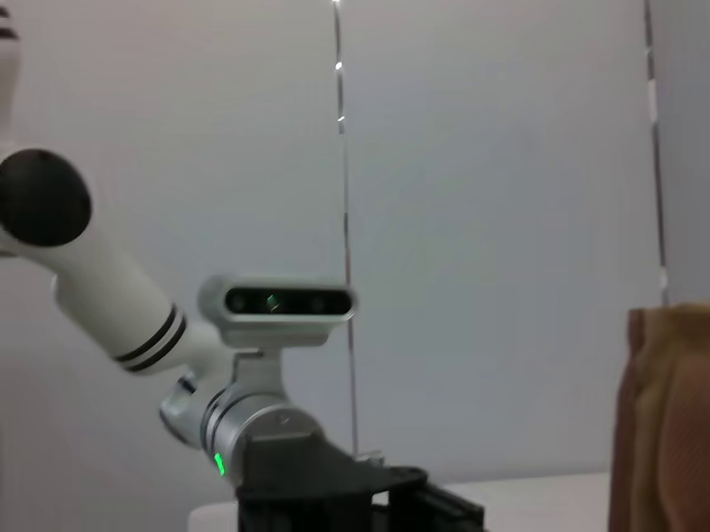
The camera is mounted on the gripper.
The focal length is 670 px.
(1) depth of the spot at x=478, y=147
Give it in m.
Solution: 0.858
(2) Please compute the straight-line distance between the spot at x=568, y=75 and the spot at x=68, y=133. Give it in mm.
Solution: 625
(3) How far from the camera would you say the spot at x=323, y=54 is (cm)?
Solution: 84.1
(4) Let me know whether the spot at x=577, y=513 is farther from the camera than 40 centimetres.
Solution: yes
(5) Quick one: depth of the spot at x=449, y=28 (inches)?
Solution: 33.7
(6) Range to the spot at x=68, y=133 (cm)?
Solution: 80.2
